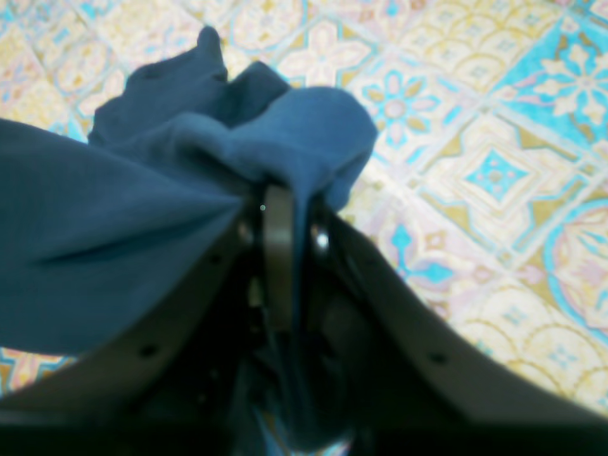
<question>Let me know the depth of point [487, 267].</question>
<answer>22.2 centimeters</answer>
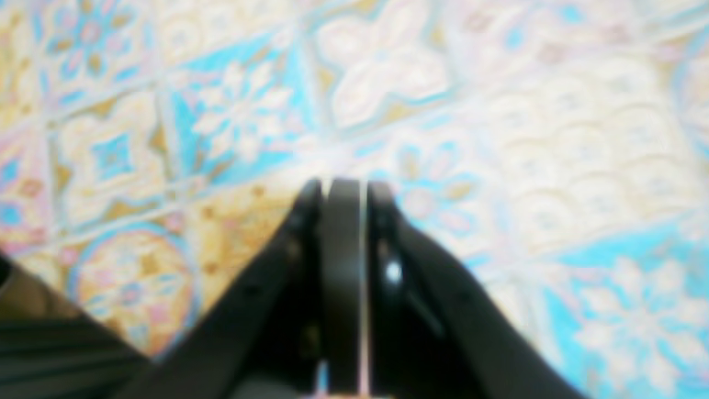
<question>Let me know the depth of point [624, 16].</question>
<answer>27.5 centimeters</answer>
